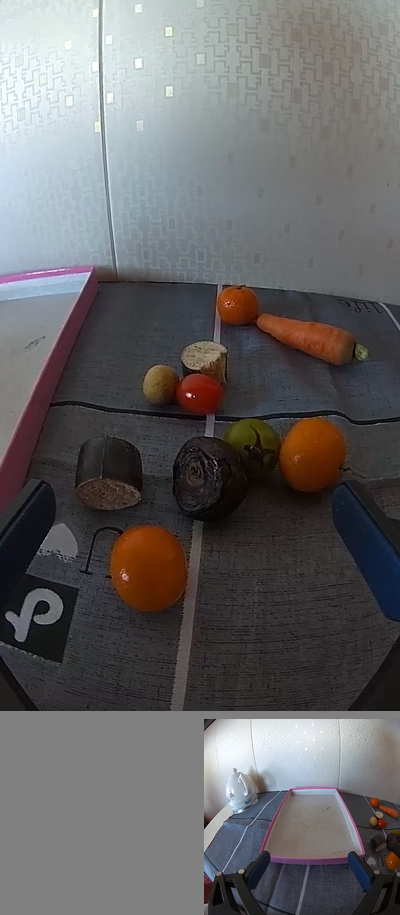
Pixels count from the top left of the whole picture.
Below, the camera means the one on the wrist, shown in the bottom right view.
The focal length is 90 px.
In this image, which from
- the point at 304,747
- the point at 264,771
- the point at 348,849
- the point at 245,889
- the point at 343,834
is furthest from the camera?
the point at 264,771

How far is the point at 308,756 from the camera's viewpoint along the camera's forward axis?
31.3 cm

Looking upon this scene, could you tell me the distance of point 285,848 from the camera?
185mm

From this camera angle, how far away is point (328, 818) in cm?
24.5

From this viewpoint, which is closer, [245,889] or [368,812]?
[245,889]

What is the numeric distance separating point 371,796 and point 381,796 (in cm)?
6.0

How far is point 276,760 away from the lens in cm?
34.7

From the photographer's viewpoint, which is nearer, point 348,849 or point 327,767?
point 348,849

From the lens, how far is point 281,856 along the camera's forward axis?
17.0 cm

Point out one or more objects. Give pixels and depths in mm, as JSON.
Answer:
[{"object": "white kettle", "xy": [240, 793], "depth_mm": 309}, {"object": "pink-rimmed tray", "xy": [309, 861], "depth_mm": 133}]

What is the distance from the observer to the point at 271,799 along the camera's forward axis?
0.385m

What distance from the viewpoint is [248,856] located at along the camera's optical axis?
17.3 cm

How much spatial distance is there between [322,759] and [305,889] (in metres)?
0.399

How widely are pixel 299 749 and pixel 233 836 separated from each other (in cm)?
38.9

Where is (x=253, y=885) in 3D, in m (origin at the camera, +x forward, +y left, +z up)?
(0.057, 0.044, -0.059)

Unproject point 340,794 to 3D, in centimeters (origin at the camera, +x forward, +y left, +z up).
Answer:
(36.1, -16.0, 9.9)

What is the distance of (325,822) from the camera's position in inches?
9.22

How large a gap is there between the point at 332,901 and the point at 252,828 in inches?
10.14
